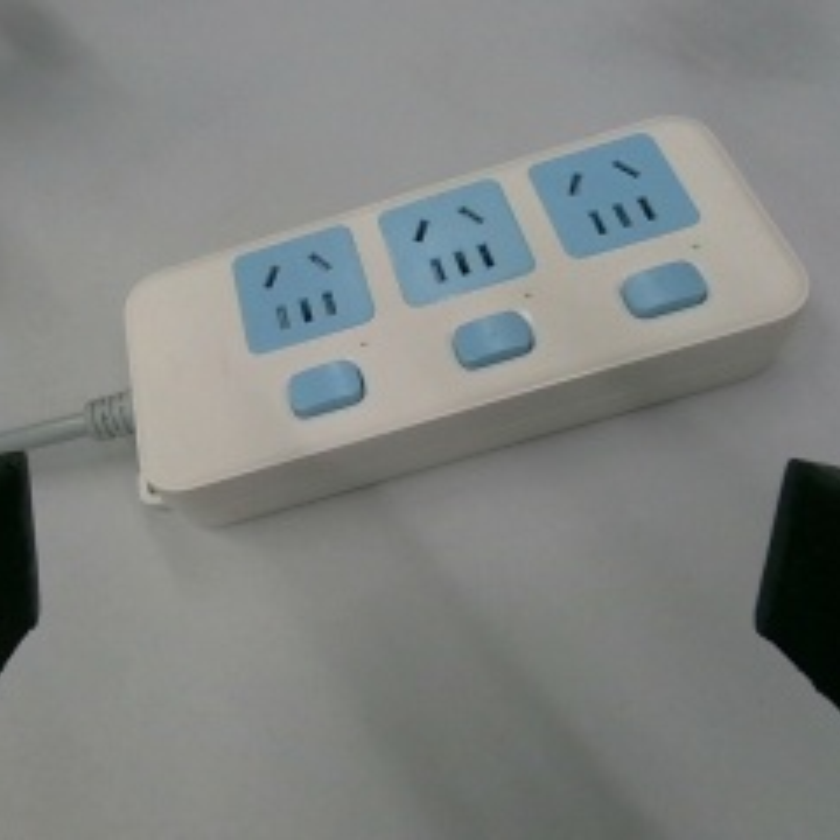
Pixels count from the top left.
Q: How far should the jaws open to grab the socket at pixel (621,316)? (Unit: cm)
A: approximately 7.3 centimetres
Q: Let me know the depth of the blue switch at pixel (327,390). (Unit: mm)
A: approximately 185 millimetres
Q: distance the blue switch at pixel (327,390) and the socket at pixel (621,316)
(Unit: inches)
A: approximately 2.8 inches
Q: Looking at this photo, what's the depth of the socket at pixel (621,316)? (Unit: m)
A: approximately 0.180 metres
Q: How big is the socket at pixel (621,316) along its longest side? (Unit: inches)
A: approximately 6.4 inches
